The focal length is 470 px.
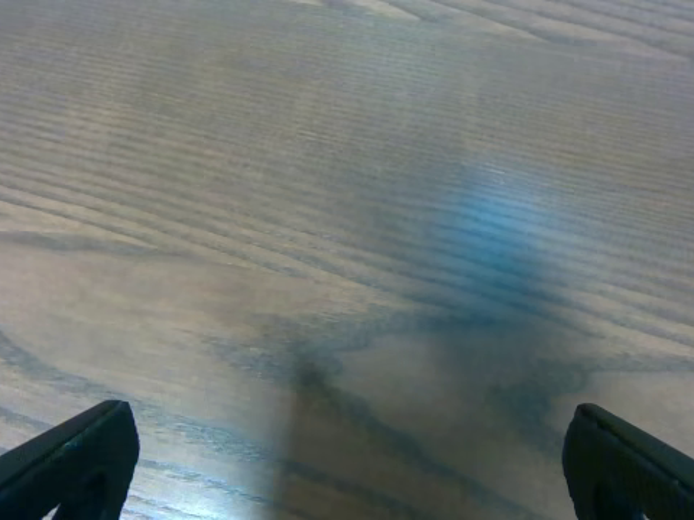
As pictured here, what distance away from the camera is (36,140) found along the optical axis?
0.796 feet

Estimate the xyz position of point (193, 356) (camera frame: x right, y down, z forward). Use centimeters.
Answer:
(-6.4, 4.0, 19.6)

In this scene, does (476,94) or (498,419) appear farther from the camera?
(476,94)

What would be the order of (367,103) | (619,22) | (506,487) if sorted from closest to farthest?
(506,487), (367,103), (619,22)

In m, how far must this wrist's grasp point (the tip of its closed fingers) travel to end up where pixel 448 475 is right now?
0.103

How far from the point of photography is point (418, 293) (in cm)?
20.8

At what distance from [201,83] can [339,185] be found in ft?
0.337

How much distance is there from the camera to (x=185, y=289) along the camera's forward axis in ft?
0.684

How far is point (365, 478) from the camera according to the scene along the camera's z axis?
0.578 ft

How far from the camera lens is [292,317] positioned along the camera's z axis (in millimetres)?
203

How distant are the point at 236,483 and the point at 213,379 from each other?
0.041m

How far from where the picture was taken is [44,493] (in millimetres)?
69

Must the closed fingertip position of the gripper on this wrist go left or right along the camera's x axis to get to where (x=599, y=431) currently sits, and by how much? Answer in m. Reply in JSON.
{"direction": "right", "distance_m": 0.045}

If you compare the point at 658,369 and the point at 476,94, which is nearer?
the point at 658,369

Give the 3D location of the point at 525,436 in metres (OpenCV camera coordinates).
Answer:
(0.070, 0.069, 0.183)

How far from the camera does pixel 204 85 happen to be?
10.22 inches

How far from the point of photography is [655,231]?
0.222 metres

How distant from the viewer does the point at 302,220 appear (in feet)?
0.734

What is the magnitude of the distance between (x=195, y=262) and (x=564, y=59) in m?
0.234

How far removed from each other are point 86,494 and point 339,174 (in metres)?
0.180

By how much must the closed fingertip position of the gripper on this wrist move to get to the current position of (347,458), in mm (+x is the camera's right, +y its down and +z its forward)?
(1, 42, 84)

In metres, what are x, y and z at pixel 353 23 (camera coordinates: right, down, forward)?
(0.004, -0.142, 0.282)

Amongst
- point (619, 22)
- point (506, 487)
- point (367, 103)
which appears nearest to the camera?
point (506, 487)

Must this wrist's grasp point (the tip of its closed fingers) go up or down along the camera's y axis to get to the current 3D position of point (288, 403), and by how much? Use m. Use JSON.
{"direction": "down", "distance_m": 0.024}

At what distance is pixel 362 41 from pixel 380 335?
17.8cm

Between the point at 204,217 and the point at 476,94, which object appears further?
the point at 476,94

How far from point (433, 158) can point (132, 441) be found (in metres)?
0.190
